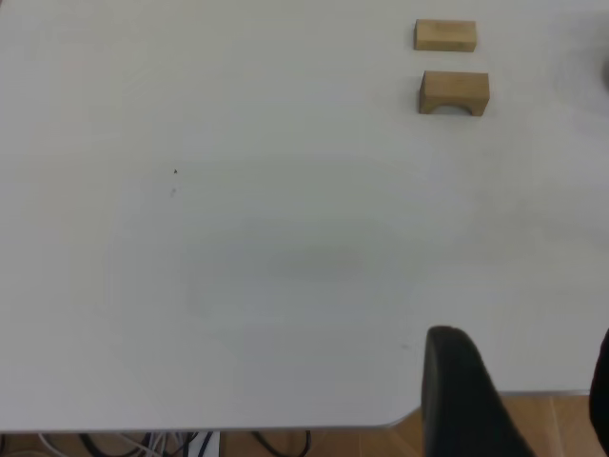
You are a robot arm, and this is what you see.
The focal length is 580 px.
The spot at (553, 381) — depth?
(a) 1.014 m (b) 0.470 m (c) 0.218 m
b
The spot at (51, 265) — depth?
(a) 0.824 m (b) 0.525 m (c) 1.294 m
b
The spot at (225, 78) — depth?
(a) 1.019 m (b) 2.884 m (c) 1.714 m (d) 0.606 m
d
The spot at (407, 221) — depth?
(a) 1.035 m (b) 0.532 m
b
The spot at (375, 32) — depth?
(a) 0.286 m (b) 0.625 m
b
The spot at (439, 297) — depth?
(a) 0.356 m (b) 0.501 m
b
